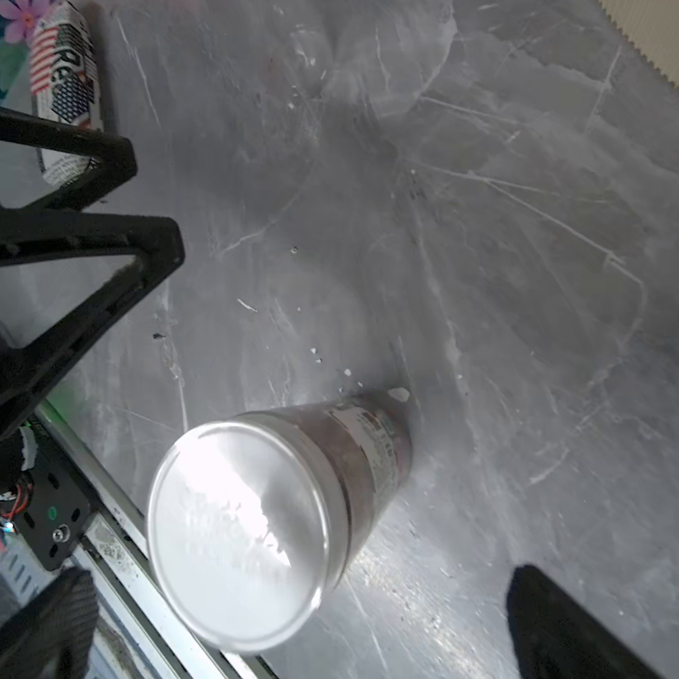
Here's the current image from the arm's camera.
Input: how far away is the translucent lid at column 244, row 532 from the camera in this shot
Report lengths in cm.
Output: 12.8
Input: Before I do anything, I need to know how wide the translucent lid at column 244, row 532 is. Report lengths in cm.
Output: 6.2
